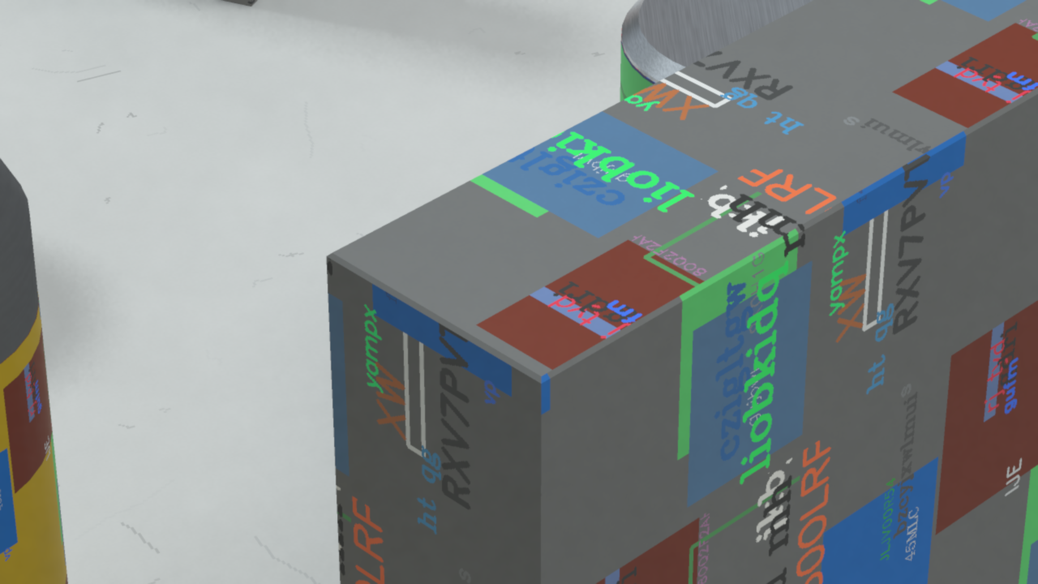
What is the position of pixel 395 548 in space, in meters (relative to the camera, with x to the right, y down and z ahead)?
(-0.024, 0.051, 0.653)

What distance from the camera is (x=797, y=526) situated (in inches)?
26.74

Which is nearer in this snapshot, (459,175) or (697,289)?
(697,289)

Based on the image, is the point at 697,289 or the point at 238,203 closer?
the point at 697,289

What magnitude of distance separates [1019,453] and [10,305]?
228mm

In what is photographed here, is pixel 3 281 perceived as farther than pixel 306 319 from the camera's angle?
No

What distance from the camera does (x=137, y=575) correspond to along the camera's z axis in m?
0.809

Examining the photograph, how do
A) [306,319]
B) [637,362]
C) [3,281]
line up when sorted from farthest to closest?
[306,319] > [3,281] > [637,362]

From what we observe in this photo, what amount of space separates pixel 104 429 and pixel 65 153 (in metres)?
0.137

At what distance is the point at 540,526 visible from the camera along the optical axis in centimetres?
61.3

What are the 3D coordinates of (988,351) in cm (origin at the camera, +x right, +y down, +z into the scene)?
(10.0, 1.3, 70.6)

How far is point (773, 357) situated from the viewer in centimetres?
64.6

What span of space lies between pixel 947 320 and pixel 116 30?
16.18 inches

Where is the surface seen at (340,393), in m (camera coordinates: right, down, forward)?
(-0.035, 0.020, 0.645)

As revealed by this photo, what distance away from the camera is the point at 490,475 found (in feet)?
2.028

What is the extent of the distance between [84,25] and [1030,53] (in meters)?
0.420

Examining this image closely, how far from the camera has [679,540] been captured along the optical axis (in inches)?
25.56

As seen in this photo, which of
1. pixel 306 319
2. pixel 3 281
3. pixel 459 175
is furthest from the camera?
pixel 459 175

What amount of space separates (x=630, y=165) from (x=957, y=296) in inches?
3.19

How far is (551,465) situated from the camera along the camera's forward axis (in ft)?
1.992

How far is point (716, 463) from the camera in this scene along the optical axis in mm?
647

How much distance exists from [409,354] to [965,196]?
0.415 ft

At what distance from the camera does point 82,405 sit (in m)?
0.867
